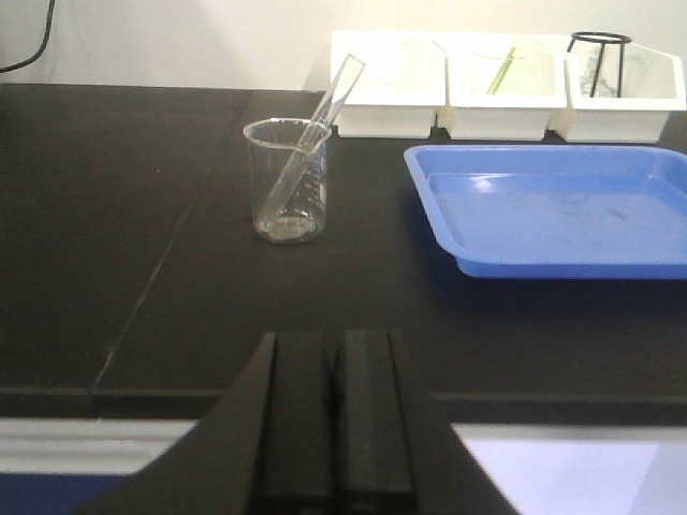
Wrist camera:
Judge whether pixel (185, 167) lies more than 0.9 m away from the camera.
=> No
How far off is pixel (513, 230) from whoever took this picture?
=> About 0.513 m
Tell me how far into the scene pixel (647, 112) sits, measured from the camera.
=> About 0.711 m
